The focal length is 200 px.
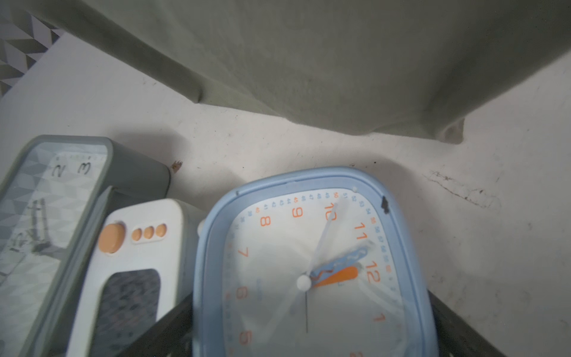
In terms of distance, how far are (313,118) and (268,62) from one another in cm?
4.6

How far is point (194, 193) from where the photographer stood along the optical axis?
0.523ft

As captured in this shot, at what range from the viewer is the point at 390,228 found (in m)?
0.08

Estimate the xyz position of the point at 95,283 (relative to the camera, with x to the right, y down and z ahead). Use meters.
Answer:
(-0.103, 0.049, 0.104)

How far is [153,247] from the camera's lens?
0.10 m

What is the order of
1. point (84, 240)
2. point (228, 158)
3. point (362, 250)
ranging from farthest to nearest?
1. point (228, 158)
2. point (84, 240)
3. point (362, 250)

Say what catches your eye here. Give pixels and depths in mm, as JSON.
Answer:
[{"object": "blue alarm clock", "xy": [308, 262], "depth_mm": 90}]

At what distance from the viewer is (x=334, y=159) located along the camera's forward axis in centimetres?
14.0

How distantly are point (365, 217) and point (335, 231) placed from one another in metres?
0.01

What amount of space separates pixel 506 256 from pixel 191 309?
0.509 ft

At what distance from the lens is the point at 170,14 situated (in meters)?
0.09

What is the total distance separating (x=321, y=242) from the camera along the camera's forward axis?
92 millimetres

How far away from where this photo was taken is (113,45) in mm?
116

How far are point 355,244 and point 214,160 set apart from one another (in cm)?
12.7

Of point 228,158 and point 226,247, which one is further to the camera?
point 228,158

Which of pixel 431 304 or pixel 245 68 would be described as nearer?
pixel 431 304

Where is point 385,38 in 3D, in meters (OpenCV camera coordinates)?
(0.032, -0.047, 0.070)

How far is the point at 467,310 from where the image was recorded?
0.10 meters
